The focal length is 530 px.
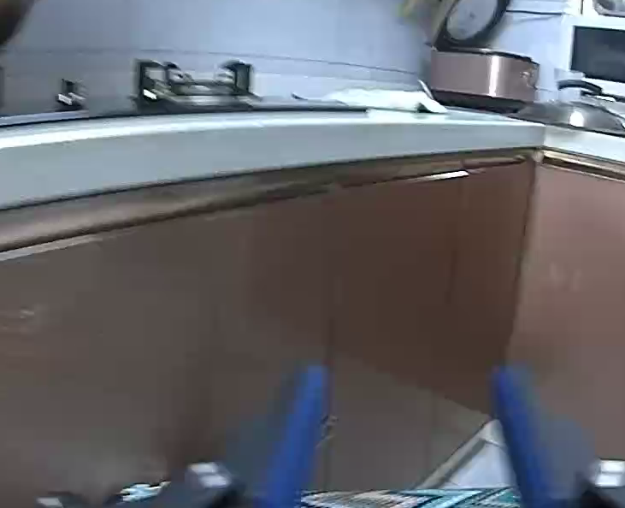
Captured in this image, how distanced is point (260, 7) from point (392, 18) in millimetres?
472

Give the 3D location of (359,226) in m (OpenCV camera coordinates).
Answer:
(0.056, -0.033, 0.630)

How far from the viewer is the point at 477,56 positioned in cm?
130.6

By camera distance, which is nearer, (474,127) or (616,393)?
(474,127)

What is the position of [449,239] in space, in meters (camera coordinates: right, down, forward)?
(0.213, -0.022, 0.800)

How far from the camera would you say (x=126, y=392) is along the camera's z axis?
448 mm

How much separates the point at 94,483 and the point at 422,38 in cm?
147.1

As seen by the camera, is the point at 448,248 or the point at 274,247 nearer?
the point at 274,247

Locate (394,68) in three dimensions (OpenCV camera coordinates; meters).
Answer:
(0.226, -0.537, 1.445)

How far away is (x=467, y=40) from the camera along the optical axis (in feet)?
4.77

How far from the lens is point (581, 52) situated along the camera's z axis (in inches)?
51.85

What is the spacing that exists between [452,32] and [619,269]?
0.88 m

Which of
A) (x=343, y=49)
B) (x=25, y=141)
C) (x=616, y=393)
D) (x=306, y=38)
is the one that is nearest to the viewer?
(x=25, y=141)

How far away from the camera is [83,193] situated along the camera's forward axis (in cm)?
37.2

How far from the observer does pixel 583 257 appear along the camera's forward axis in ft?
3.13

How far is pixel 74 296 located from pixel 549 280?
3.052ft

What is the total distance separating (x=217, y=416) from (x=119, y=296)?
188 millimetres

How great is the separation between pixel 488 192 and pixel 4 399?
0.78 metres

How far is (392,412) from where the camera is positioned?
0.81 m

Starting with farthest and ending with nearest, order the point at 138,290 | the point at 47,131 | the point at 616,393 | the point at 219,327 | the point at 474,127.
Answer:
the point at 616,393
the point at 474,127
the point at 219,327
the point at 138,290
the point at 47,131

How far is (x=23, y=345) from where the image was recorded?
36.6cm

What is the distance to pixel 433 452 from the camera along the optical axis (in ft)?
3.24

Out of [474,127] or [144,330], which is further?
[474,127]
